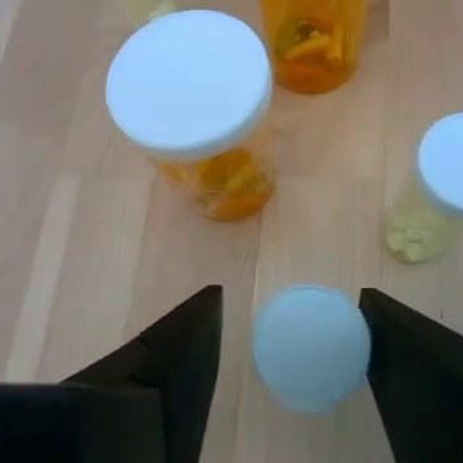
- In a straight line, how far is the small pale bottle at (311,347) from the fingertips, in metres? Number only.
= 0.023
